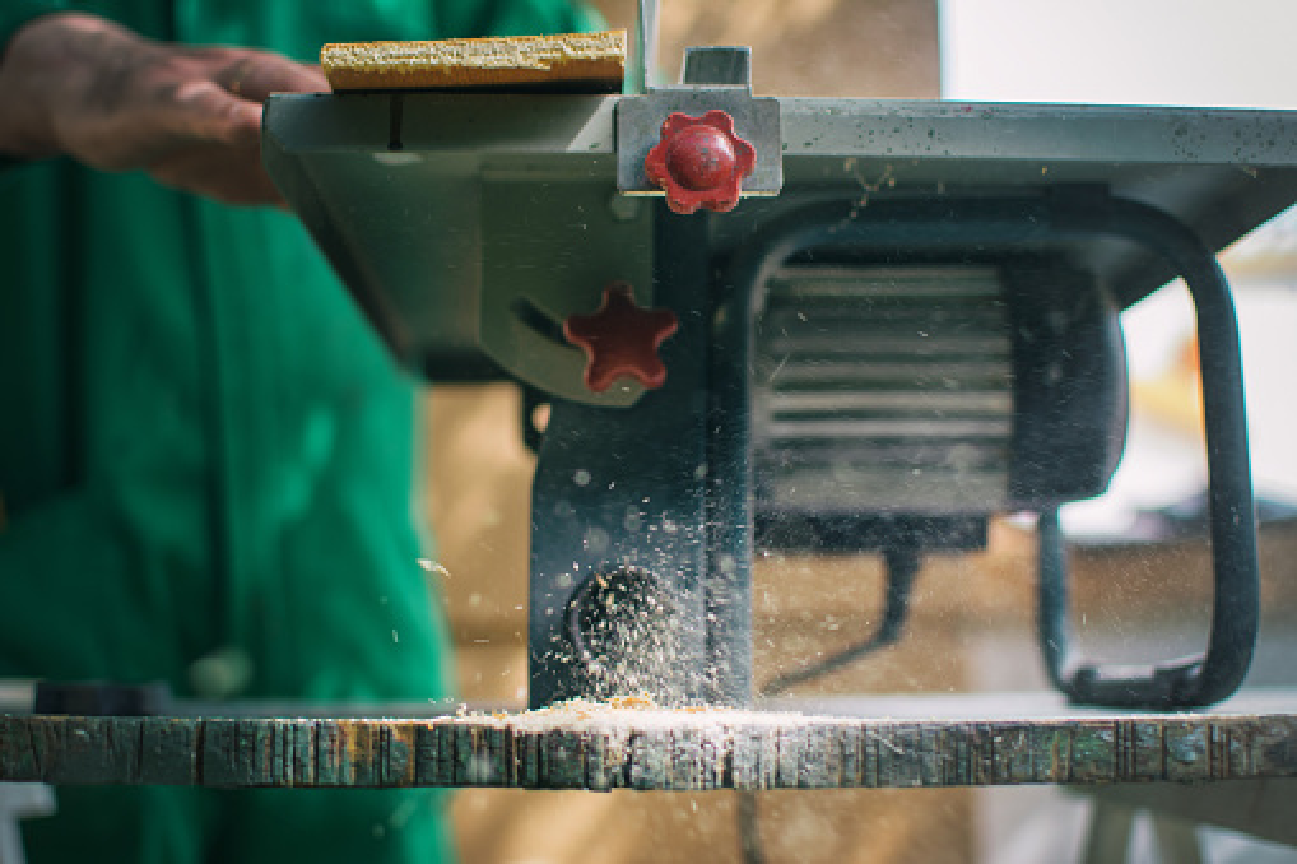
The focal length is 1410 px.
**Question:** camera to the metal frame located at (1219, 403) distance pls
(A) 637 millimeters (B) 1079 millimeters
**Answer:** (A) 637 millimeters

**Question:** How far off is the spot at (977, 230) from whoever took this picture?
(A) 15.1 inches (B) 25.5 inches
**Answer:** (B) 25.5 inches

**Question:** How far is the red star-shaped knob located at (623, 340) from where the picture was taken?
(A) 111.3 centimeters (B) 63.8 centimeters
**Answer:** (B) 63.8 centimeters

